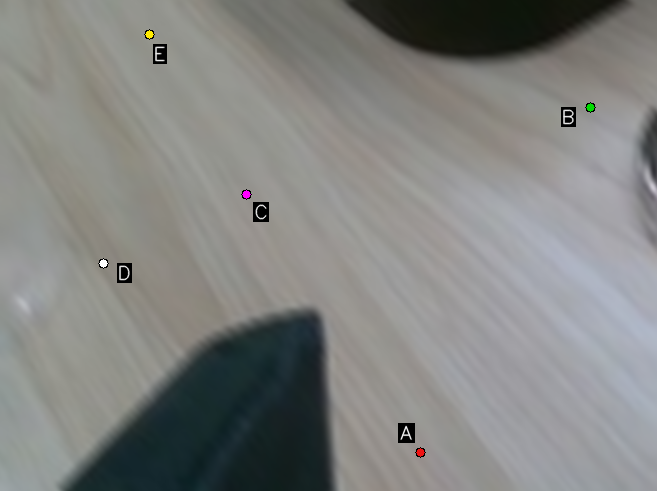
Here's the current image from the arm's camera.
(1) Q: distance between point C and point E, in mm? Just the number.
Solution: 83
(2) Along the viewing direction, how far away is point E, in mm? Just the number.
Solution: 347
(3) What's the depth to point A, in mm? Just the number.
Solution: 229
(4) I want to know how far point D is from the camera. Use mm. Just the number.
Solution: 285
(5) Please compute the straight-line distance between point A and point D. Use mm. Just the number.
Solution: 105
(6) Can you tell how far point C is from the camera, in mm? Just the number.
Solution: 292
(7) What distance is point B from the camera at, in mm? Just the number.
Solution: 291
